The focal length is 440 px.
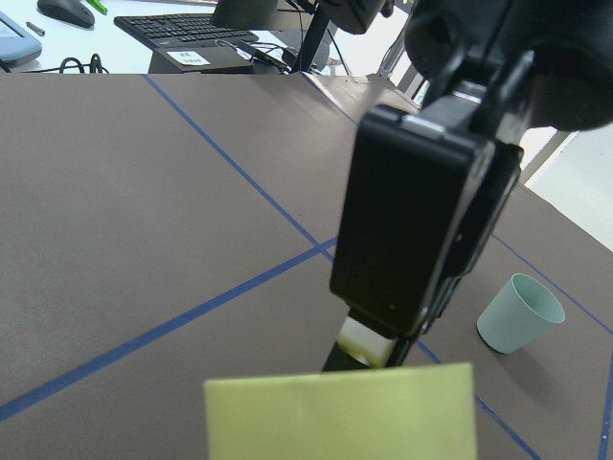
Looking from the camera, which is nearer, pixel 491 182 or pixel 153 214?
pixel 491 182

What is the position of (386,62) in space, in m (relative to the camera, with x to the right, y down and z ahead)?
(0.222, -0.470, 1.237)

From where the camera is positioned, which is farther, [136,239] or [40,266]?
[136,239]

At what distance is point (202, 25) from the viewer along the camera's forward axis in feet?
3.880

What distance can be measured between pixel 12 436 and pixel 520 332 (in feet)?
1.693

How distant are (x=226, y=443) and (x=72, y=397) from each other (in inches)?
9.52

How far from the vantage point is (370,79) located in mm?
1220

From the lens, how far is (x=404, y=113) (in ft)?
0.377

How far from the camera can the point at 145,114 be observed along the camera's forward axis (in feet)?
2.001

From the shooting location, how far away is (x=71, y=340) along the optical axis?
34.1 centimetres

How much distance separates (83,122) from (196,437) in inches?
15.85

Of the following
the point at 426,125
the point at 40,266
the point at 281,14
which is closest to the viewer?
the point at 426,125

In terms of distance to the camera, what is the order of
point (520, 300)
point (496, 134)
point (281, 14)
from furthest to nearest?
point (281, 14) → point (520, 300) → point (496, 134)

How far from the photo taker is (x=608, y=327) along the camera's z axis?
2.504 ft

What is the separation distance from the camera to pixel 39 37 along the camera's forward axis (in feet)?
2.686

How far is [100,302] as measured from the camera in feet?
1.232

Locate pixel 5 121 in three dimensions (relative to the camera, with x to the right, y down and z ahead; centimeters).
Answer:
(-32.8, -12.1, 48.2)

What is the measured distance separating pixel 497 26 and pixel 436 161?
0.059 meters

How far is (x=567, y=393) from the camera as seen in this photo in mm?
573

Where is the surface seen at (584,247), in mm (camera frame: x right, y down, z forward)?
(629, 36, 1003)

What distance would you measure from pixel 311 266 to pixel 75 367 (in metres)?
0.277

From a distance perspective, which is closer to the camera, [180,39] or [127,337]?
[127,337]

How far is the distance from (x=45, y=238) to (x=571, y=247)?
0.987 m
